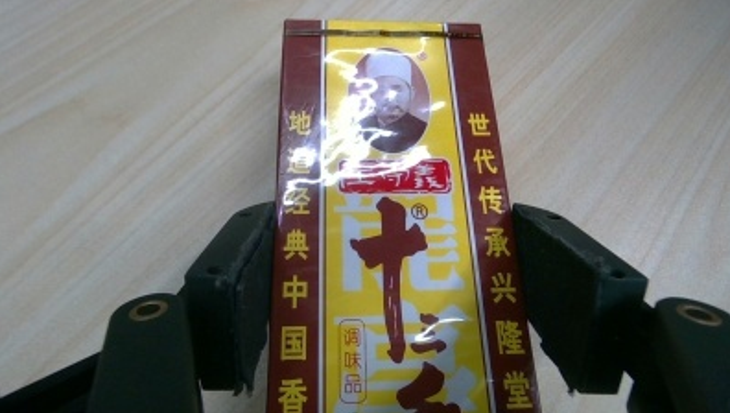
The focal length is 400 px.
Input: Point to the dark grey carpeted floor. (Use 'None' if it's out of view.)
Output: None
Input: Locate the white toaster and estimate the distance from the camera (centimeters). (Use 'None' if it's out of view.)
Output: None
